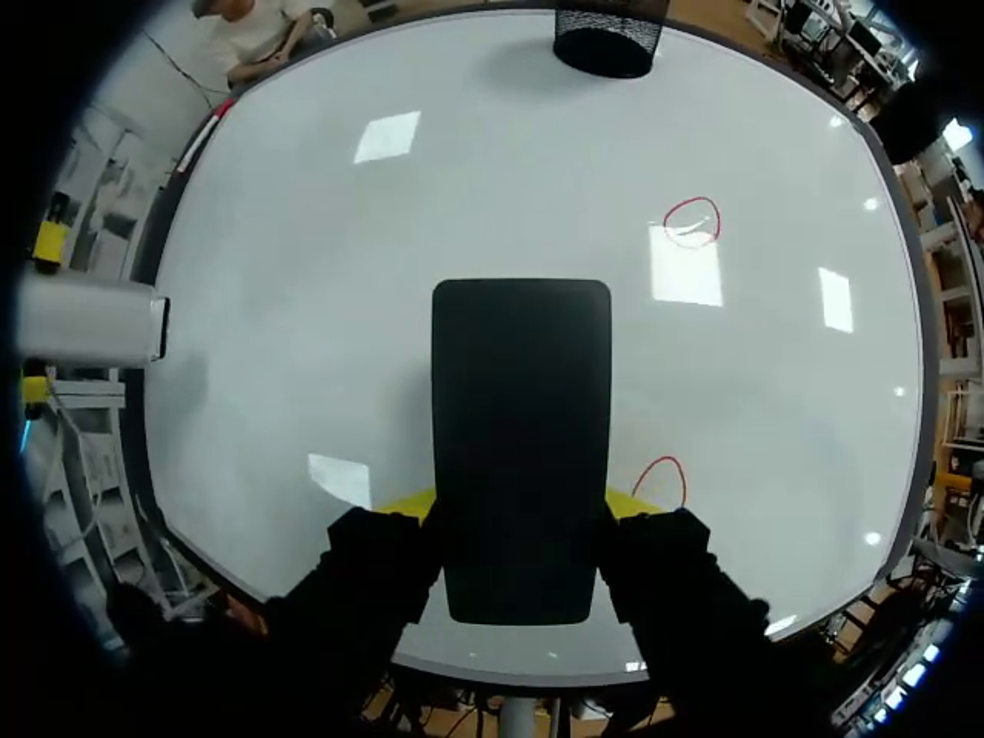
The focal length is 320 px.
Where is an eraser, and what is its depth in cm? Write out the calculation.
Location: (520, 431)
Edge pixels: (434, 452), (608, 452)
Apparent span = 608 - 434 = 174 px
True span ~ 4.8 cm
Depth = focal length * true span / apparent span = 320 * 4.8 / 174 = 8.8 cm
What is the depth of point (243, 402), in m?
0.17
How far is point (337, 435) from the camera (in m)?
0.16
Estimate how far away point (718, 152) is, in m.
0.15
